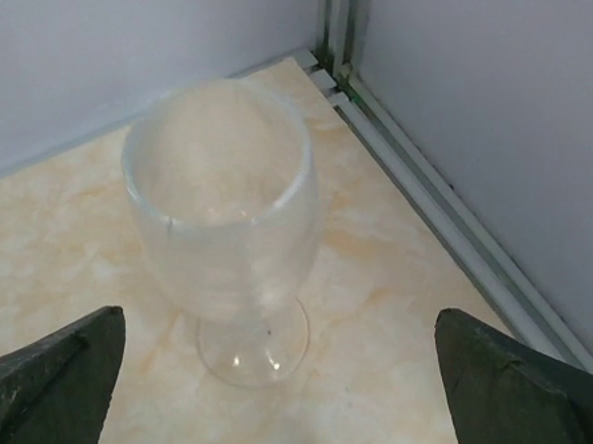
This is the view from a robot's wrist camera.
depth from camera for pixel <186, 76>
Use a full sentence. From where the picture was taken, pixel <186, 76> is about 415 millimetres away.
Camera distance of pixel <522, 144>? Use a full sentence. The depth of pixel <522, 144> is 322 millimetres.
What distance separates pixel <524, 80> from the camera? Use a full sentence. The distance between the lens and pixel <524, 80> is 301 millimetres.
